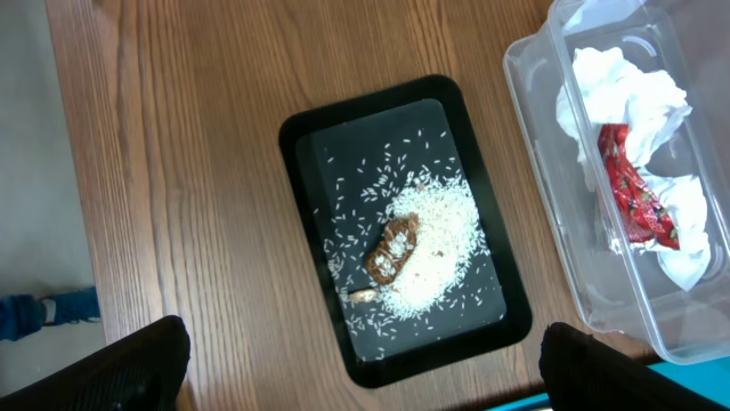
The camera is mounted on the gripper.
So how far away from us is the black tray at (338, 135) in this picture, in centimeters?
39.7 cm.
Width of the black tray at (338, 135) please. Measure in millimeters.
197 mm.
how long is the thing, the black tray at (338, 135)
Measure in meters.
0.287 m.
